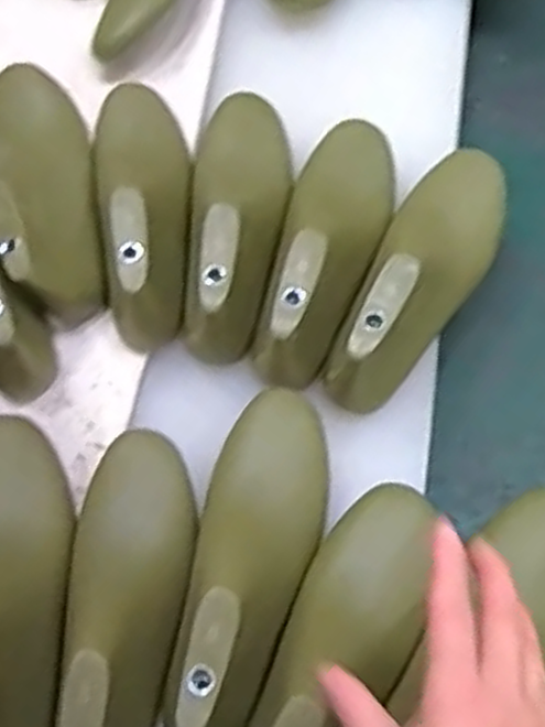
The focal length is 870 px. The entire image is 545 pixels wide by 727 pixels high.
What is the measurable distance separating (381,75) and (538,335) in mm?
282

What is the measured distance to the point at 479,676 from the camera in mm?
359

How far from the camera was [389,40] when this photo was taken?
2.750ft

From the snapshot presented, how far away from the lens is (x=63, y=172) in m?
0.704

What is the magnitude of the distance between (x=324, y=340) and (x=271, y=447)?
0.102 metres

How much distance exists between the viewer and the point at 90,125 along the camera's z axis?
30.00 inches

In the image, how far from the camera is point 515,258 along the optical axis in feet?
2.528

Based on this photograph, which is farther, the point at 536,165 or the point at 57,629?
the point at 536,165

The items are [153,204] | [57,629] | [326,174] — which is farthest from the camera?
[326,174]

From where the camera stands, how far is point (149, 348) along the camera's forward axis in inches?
26.63

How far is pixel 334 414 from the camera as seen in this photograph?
65.6 cm

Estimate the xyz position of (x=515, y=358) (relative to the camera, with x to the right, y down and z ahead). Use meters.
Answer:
(0.198, -0.004, 0.726)

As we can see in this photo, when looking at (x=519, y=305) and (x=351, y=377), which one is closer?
(x=351, y=377)

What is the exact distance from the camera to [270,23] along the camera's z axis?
0.841m

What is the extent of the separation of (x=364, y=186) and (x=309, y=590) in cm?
33.9

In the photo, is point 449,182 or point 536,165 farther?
point 536,165

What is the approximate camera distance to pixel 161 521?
57.5 cm

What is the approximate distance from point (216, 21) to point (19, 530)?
53.4 cm

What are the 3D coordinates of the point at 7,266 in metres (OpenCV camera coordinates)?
(-0.195, -0.072, 0.626)

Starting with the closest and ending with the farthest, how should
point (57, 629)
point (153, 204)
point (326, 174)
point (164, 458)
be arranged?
point (57, 629) < point (164, 458) < point (153, 204) < point (326, 174)

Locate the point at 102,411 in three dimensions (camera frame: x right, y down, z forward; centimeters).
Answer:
(-12.9, 3.6, 64.9)

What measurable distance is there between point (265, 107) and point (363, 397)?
11.12 inches

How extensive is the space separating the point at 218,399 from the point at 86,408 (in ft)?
0.331
